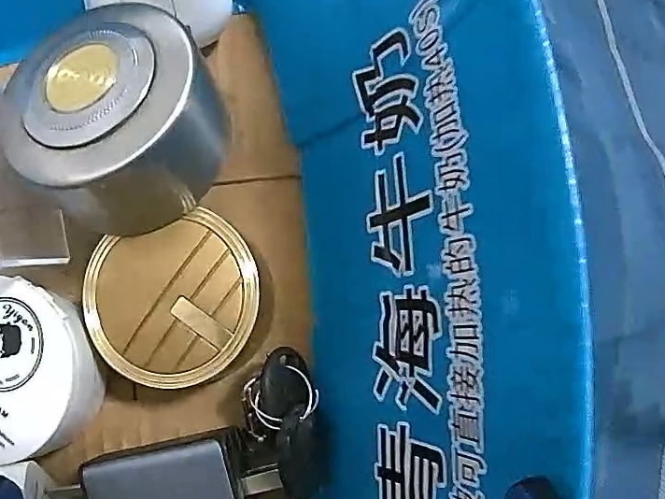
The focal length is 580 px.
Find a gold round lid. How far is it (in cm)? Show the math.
Location: (170, 298)
Endpoints: (87, 331), (257, 277)
Span in the image = sqrt((257 - 87)^2 + (331 - 277)^2) = 178 px
Actual span ≈ 6.7 cm
Depth = focal length * actual span / span in the image = 580 * 6.7 / 178 = 21.8 cm
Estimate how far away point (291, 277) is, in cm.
21.8
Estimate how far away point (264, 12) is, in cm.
21.1
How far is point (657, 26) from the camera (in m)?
0.198
